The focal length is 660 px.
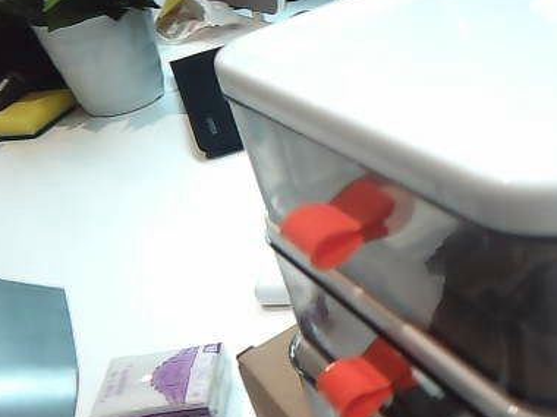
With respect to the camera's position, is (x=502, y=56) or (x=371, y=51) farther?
(x=371, y=51)

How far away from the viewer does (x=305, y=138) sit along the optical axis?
0.157 m

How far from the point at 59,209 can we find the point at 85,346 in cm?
25.9

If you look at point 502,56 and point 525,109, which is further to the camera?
point 502,56

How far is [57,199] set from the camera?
76.5 centimetres

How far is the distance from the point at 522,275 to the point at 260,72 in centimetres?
8.9

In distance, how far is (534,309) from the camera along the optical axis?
115mm

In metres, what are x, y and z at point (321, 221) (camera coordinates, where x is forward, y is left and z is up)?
(0.156, -0.010, -0.003)

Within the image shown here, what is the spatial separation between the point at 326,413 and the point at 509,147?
0.163 metres

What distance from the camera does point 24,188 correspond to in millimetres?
816

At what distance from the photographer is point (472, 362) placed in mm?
137

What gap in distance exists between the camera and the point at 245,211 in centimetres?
63.9

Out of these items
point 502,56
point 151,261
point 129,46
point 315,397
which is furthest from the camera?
point 129,46

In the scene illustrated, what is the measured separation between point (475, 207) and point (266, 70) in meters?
0.082

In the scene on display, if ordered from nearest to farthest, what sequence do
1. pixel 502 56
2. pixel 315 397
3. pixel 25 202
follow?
pixel 502 56 < pixel 315 397 < pixel 25 202

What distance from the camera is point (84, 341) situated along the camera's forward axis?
524 mm

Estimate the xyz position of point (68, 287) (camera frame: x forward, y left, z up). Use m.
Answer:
(0.597, 0.180, -0.069)

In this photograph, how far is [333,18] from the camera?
7.88 inches

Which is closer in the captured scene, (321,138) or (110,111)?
(321,138)

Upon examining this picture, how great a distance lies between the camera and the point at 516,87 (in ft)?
0.428

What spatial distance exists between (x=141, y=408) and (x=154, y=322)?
0.130 meters

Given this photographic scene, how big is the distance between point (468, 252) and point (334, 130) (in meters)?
0.039

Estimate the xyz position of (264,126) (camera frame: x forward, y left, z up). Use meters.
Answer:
(0.178, 0.004, 0.022)
